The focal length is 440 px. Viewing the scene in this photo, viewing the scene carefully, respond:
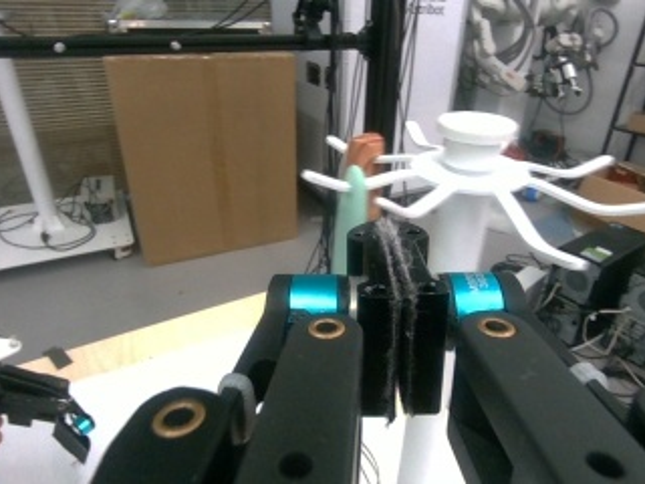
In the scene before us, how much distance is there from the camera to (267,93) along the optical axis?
187.7 centimetres

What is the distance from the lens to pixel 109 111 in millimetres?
2246

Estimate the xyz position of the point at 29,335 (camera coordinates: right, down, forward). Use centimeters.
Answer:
(-104.4, 33.4, 159.3)

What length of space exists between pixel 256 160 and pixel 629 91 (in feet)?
7.892

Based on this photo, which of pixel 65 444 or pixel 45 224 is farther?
pixel 45 224

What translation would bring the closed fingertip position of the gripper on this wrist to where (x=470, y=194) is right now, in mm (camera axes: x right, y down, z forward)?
(35, -22, 28)

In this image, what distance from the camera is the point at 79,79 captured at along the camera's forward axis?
2.125 meters

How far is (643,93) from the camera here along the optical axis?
2.619 metres

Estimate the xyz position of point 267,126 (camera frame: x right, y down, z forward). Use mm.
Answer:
(-242, -512, 1946)

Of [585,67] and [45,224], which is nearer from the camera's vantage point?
[45,224]

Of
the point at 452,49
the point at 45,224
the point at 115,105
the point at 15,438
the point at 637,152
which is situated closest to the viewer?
the point at 15,438

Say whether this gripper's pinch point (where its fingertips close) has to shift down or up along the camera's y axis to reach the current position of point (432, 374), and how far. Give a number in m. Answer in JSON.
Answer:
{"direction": "down", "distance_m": 0.019}

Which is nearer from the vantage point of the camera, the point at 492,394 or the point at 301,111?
the point at 492,394

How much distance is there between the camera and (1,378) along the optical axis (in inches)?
14.88

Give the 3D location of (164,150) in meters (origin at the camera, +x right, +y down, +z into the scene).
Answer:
(-0.640, -0.373, 1.800)

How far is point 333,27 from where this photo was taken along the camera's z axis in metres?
1.252

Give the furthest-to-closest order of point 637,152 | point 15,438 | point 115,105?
1. point 637,152
2. point 115,105
3. point 15,438

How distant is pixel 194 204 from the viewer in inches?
77.23

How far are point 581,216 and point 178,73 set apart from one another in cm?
218.9

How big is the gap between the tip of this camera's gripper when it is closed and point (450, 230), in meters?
0.052

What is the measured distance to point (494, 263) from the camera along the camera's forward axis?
211.0 cm

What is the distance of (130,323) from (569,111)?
304.5 centimetres

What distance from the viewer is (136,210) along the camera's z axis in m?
1.871

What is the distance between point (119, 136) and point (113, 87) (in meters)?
0.181

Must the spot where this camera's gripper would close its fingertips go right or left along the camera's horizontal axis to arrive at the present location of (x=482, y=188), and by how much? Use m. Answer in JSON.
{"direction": "right", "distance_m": 0.038}

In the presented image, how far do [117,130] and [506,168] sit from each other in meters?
1.809

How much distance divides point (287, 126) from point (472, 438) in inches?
78.83
